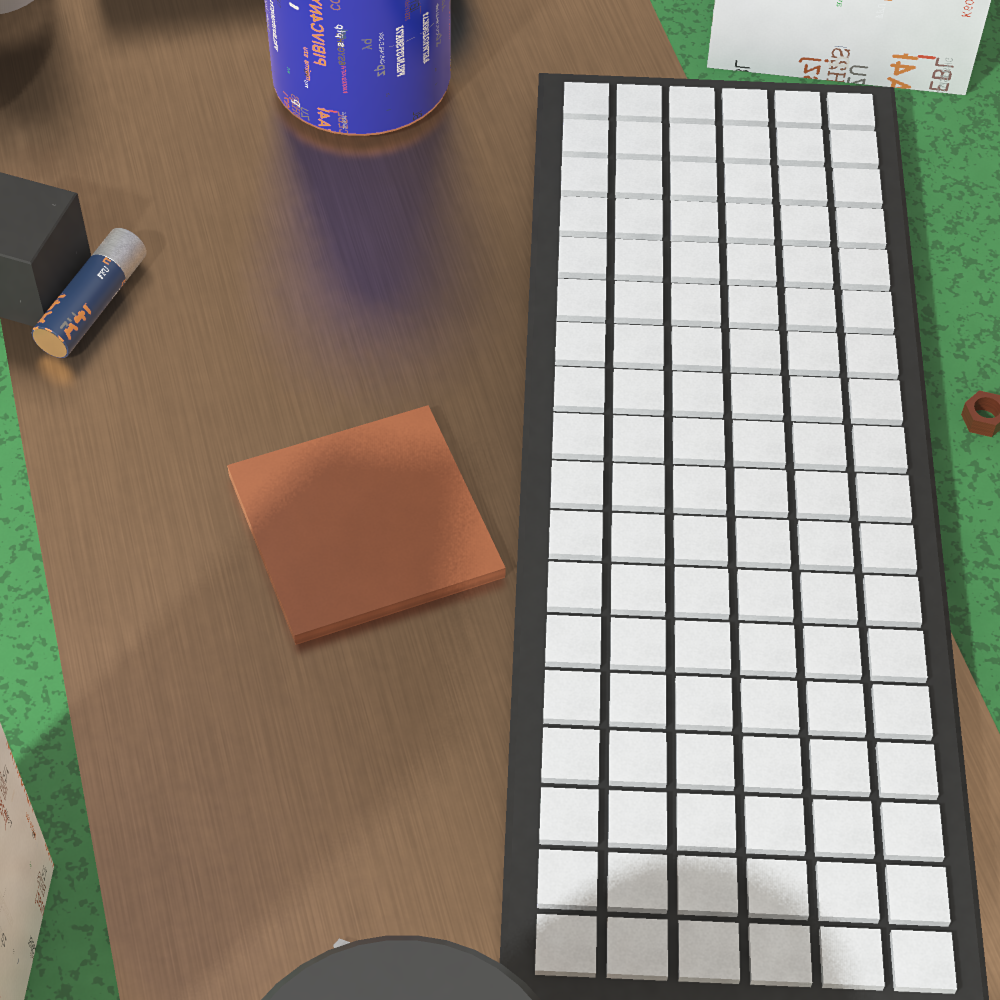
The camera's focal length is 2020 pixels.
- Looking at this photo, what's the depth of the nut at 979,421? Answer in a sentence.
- In camera coordinates, the nut at 979,421 has a depth of 65.6 cm.
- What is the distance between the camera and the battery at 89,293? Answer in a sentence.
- The battery at 89,293 is at a depth of 67.4 cm.
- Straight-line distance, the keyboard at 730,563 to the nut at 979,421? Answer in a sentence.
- A straight line from the keyboard at 730,563 to the nut at 979,421 would be 10.6 cm long.
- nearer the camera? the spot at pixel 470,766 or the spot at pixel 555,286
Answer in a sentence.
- Of the spot at pixel 555,286 and the spot at pixel 470,766, the one nearer the lens is the spot at pixel 470,766.
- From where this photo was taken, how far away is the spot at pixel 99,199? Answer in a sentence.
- Looking through the camera, the spot at pixel 99,199 is about 71.7 cm away.
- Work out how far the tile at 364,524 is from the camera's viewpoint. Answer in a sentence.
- Measured from the camera, the tile at 364,524 is 63.0 cm away.
